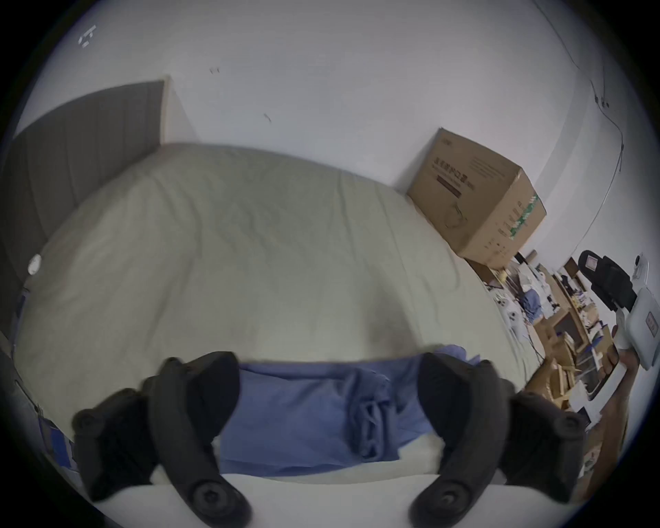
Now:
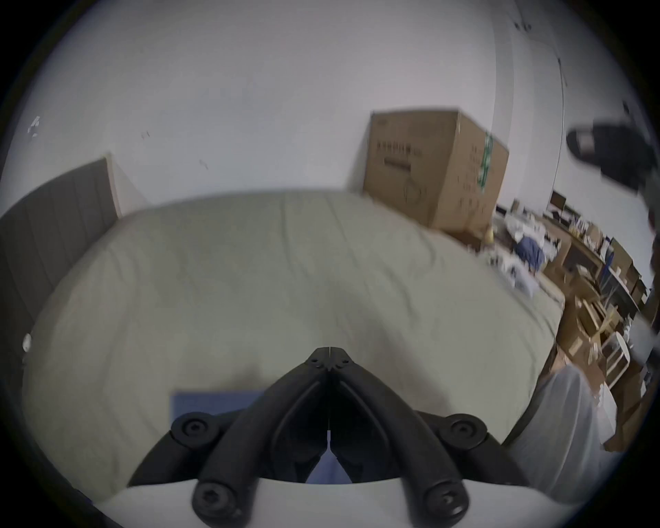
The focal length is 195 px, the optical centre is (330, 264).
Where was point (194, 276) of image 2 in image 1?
[265, 238]
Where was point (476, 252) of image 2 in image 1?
[489, 287]
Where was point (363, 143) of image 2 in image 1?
[423, 152]
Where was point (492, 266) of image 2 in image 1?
[498, 305]
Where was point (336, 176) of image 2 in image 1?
[387, 173]
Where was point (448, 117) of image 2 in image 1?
[510, 168]
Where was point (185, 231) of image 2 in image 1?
[247, 184]
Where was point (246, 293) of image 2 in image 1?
[320, 270]
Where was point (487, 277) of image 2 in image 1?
[493, 313]
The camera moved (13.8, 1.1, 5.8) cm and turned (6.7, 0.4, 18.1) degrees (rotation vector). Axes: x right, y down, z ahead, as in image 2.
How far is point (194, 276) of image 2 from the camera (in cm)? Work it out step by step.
Match in image 1: (265, 238)
Lens distortion: too large to triangulate
Estimated depth: about 34.0 cm
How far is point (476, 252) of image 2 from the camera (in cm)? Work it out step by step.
Match in image 1: (489, 287)
Lens distortion: too large to triangulate
Estimated depth: about 60.4 cm
